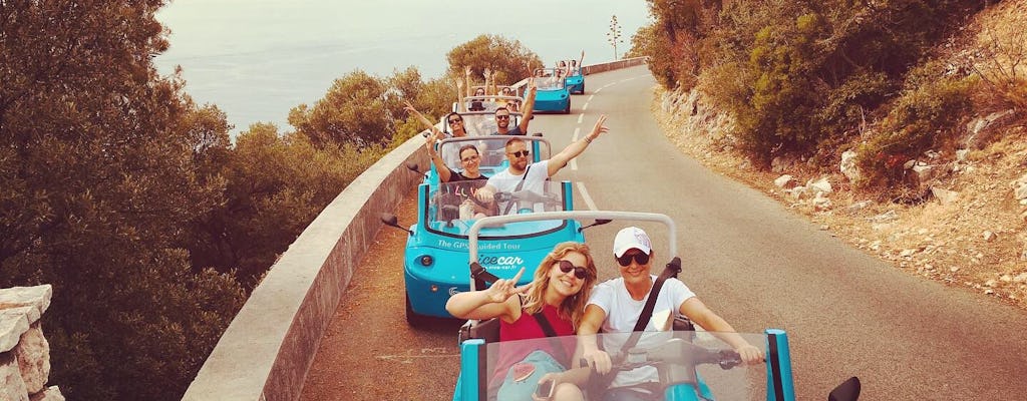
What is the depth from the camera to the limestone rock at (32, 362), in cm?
363.3
